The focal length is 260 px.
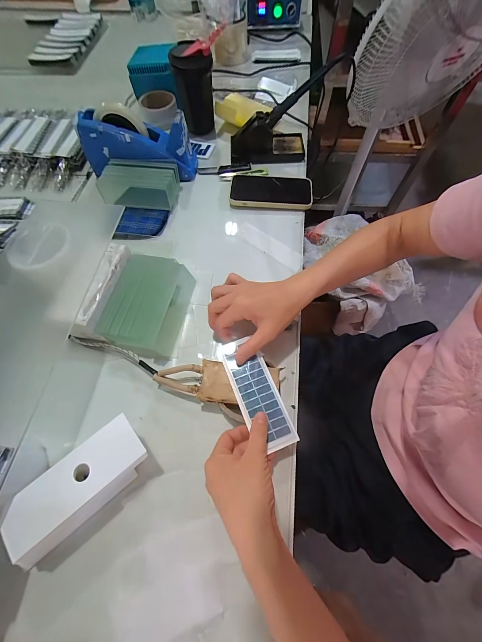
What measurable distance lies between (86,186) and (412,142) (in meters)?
1.332

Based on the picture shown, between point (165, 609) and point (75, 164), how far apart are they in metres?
0.749

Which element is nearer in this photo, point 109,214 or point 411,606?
point 109,214

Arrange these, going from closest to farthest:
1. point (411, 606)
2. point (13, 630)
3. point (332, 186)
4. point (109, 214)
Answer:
point (13, 630) → point (109, 214) → point (411, 606) → point (332, 186)

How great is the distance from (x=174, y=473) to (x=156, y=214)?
450 millimetres

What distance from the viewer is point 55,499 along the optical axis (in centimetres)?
26.5

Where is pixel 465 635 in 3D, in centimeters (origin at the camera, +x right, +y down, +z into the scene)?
(68.6, 96.1, 79.8)

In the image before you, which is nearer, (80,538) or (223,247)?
(80,538)

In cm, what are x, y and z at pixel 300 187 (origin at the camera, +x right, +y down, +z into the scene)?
(12.3, -27.8, 54.6)

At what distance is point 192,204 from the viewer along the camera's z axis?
535 mm

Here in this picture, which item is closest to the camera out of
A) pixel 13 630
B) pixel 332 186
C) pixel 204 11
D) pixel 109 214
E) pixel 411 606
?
pixel 13 630

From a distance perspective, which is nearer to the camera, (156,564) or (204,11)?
(156,564)

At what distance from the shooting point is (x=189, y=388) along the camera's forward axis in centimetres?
34.3

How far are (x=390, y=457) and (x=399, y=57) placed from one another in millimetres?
827

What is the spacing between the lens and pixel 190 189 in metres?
0.555

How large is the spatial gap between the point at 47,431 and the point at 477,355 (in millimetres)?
502

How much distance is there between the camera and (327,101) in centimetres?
101.0

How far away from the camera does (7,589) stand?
28.2cm

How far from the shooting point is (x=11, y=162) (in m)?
0.567

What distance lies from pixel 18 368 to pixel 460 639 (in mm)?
1408

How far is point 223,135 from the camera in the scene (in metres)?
0.632

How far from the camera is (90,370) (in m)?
0.388

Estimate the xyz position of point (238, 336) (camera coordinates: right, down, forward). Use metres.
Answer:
(-0.003, 0.021, 0.365)
